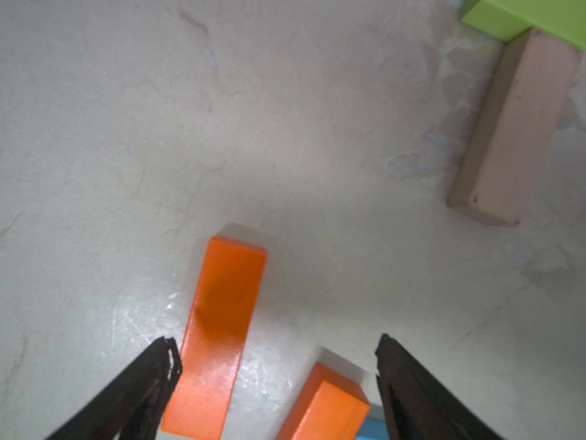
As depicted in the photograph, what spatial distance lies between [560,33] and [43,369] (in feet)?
1.006

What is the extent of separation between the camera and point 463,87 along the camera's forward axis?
0.142 m

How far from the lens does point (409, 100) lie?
0.455 ft

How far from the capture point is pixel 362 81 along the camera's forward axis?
0.443 feet

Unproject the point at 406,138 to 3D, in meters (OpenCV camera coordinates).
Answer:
(0.061, -0.041, 0.139)

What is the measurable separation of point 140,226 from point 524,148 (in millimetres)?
199

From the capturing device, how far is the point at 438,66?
14.0 cm

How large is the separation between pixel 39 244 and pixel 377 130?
0.184 meters

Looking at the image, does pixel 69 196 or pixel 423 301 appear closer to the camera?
pixel 69 196

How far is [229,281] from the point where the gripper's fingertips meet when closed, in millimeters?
38

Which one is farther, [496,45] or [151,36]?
[496,45]

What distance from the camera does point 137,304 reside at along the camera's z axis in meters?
0.123

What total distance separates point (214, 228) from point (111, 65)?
9.3 centimetres

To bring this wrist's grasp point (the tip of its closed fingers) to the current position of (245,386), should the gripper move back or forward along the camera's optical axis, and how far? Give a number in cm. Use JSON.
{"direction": "forward", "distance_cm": 3.7}

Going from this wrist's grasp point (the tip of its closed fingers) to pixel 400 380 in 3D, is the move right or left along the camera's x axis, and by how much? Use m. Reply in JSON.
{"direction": "right", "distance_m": 0.042}

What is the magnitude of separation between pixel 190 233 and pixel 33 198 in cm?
8.0

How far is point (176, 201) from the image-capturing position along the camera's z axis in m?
0.124

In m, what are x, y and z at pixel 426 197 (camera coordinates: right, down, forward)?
(0.073, -0.012, 0.141)

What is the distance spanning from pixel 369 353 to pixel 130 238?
14.0 cm

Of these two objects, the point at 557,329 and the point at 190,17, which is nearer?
the point at 190,17

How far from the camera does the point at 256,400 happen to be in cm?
13.3

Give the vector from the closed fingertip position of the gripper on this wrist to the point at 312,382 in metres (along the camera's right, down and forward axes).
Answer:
(0.016, 0.029, 0.035)

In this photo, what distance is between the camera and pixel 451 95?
14.2 centimetres

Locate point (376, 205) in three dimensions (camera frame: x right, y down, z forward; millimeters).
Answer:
(45, -7, 138)

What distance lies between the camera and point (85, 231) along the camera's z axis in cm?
11.9
